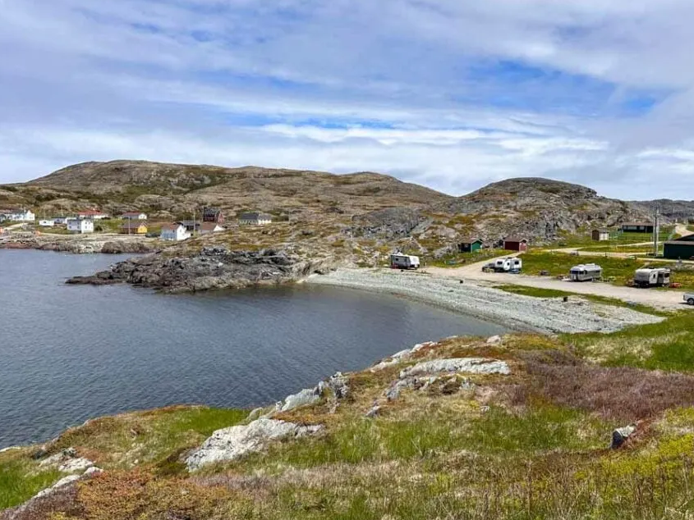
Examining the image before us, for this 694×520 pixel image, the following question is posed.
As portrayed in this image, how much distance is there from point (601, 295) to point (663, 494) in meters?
74.6

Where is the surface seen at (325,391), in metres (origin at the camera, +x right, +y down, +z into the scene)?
(-1.19, 7.53, 29.11)

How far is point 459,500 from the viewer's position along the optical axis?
9.81 meters

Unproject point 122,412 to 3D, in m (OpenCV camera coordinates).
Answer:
(-16.66, 11.44, 38.73)

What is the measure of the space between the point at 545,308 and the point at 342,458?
6229cm

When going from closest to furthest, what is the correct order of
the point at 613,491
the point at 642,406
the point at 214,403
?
the point at 613,491
the point at 642,406
the point at 214,403

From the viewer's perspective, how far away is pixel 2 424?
37.4 metres

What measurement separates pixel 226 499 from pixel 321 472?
3.15 metres

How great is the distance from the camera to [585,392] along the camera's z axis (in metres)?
20.8

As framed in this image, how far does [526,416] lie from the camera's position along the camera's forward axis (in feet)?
61.8

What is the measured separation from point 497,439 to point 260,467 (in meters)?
7.78

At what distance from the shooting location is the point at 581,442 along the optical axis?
1532cm

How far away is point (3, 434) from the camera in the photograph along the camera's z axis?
35.9 meters

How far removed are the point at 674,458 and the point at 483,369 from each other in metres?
17.2

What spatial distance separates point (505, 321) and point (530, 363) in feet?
146

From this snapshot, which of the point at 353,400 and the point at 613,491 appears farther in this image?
the point at 353,400

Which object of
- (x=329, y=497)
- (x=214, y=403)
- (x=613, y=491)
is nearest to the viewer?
(x=613, y=491)

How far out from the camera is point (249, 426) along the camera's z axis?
2193 centimetres

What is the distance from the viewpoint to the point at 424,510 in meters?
9.36

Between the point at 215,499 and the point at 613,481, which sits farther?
the point at 215,499

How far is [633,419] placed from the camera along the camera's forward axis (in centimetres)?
1644

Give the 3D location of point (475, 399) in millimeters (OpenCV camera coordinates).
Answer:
(5532, 6044, 21745)

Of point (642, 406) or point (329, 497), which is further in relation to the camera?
point (642, 406)
